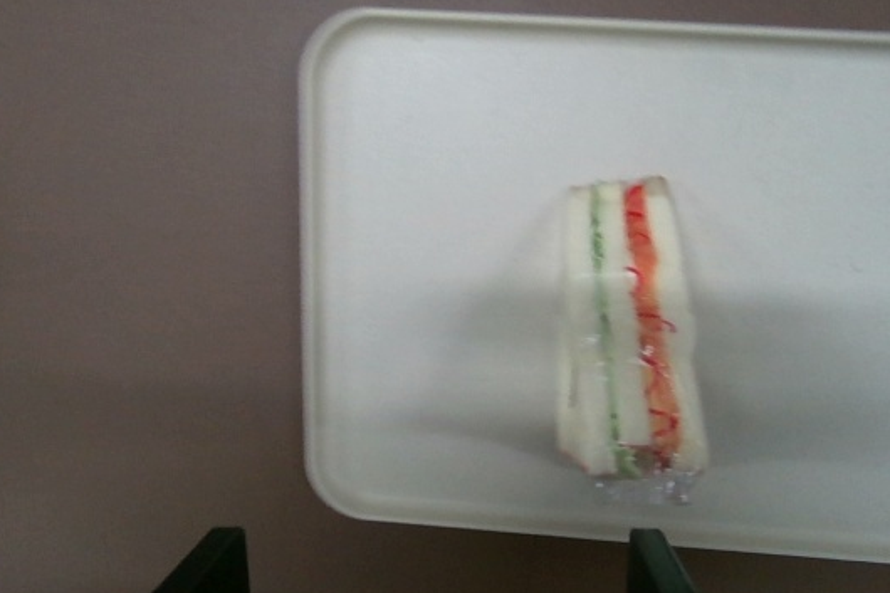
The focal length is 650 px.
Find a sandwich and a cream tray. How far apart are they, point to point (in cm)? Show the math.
Sandwich: at (632, 336), depth ≈ 31.1 cm
Cream tray: at (439, 254), depth ≈ 33.8 cm
Difference in the image plane ≈ 10.3 cm
Depth difference = 33.8 − 31.1 = 2.7 cm
Distance = √(difference in the image plane² + depth difference²) = √(10.3² + 2.7²) = 10.6 cm
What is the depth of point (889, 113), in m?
0.30
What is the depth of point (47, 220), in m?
0.35
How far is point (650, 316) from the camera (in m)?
0.31
